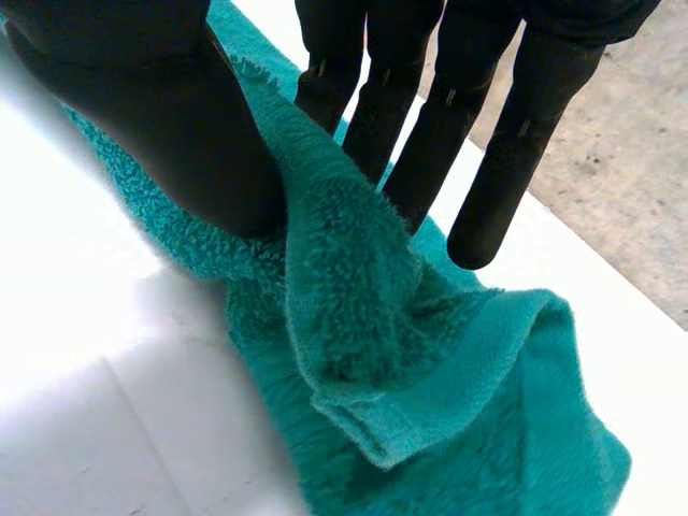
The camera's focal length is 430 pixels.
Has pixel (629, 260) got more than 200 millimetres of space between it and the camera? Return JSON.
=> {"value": true}
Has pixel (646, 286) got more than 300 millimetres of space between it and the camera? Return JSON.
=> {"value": true}
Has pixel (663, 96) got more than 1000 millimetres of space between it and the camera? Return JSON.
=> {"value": false}
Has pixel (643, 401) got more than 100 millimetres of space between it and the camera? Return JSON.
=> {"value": true}
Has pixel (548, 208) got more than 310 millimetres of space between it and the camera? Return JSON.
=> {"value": true}
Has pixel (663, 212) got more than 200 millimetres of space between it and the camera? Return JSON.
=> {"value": true}
